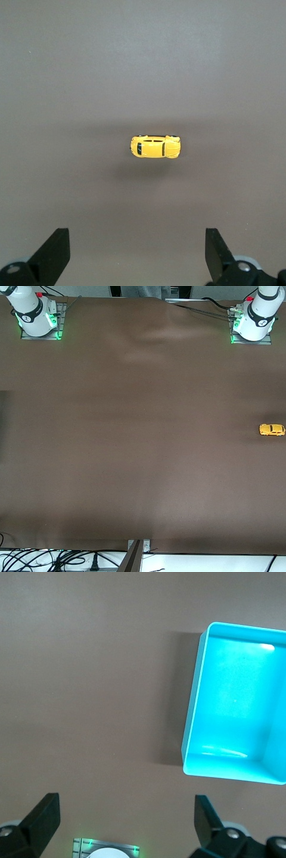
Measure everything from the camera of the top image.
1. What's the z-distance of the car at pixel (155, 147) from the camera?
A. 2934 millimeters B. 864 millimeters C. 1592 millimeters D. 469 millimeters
D. 469 millimeters
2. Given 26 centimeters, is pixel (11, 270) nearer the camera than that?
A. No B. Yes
B. Yes
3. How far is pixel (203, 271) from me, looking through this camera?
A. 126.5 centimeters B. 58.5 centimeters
B. 58.5 centimeters
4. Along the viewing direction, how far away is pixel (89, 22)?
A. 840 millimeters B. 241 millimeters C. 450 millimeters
C. 450 millimeters
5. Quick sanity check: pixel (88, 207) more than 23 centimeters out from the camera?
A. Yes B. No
A. Yes
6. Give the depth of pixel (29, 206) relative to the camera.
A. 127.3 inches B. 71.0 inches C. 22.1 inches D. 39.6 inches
C. 22.1 inches
